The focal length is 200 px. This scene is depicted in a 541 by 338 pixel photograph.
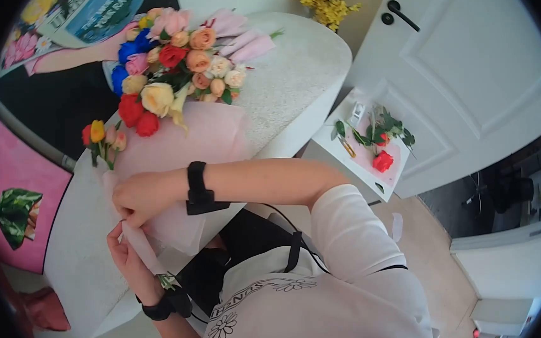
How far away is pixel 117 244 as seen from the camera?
23.0cm

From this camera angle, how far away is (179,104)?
316 mm

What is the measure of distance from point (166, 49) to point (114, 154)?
9.08 inches

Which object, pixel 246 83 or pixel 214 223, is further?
pixel 214 223

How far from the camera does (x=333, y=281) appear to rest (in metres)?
0.18

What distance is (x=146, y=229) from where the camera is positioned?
266 mm

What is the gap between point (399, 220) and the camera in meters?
1.16

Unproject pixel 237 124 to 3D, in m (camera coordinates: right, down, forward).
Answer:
(-0.058, -0.078, 0.335)

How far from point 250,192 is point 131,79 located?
0.34m

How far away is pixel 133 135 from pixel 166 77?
0.16 metres

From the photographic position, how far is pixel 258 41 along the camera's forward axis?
434mm

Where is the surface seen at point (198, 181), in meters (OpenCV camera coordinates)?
(-0.091, 0.016, 0.233)

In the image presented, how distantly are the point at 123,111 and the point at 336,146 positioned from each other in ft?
2.27

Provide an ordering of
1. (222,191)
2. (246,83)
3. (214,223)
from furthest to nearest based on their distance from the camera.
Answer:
(214,223)
(246,83)
(222,191)

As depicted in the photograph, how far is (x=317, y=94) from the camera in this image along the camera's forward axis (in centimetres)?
40.1

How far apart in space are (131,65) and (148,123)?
0.449ft

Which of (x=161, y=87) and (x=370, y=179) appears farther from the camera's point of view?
(x=370, y=179)

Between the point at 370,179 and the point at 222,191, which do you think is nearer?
the point at 222,191

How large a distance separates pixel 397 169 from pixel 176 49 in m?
0.85

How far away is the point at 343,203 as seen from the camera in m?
0.23

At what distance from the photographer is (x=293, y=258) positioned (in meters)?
0.42

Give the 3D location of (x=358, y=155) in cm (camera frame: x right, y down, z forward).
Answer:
(34.5, -5.5, 70.7)

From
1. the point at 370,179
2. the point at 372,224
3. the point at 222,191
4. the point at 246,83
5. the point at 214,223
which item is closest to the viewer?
the point at 372,224
